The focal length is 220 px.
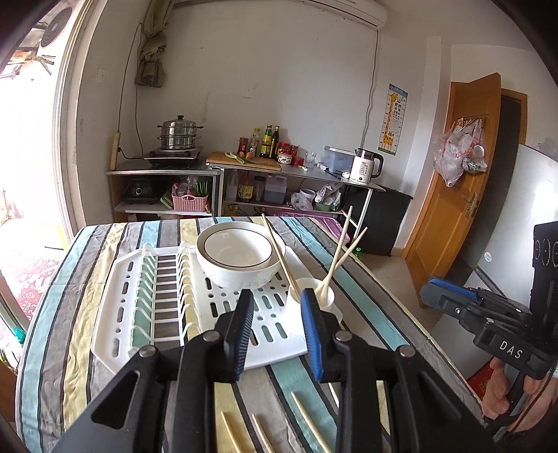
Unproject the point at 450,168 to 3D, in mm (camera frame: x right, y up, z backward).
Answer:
(1203, 489, -1053)

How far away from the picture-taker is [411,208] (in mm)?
1793

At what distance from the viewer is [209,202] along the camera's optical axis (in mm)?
1254

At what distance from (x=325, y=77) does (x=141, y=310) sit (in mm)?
1823

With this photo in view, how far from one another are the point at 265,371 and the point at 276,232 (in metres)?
0.391

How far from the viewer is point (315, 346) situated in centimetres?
7.7

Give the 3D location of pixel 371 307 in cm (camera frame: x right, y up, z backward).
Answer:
(19.0, -13.6, -38.3)

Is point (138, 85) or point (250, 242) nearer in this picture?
point (250, 242)

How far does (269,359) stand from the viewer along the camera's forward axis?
0.252m

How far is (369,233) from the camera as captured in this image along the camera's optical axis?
1870 millimetres

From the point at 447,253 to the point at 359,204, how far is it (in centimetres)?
81.1

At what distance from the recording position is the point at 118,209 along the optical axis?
1105 mm

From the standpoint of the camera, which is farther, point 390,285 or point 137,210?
point 390,285

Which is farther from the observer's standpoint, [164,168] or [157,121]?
[157,121]

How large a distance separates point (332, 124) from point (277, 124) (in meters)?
0.447

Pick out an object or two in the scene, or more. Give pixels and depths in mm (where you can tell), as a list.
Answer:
- cloth (87, 352)
- giraffe chart (392, 120): 1531 mm

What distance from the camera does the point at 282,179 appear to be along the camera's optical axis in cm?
154.2

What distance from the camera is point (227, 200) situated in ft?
5.008
